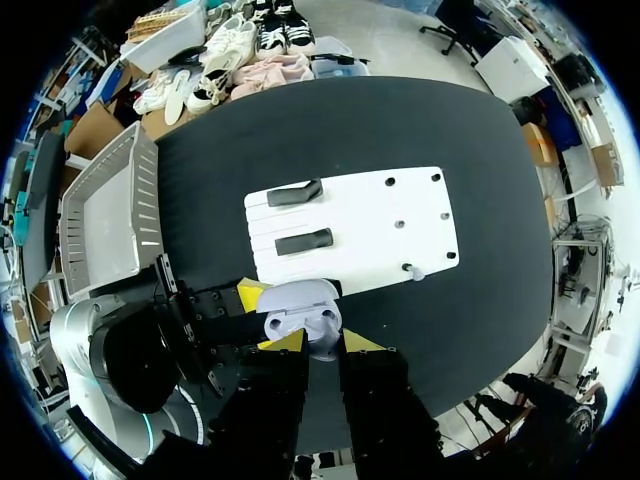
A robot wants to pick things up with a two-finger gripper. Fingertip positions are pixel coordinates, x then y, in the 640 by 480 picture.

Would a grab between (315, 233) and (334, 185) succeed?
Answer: No

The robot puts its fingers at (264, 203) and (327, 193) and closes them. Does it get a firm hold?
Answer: Yes

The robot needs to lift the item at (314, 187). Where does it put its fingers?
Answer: [[292, 182], [298, 213]]

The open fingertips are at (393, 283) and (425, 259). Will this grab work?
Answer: Yes

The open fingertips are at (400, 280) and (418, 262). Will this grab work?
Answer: Yes

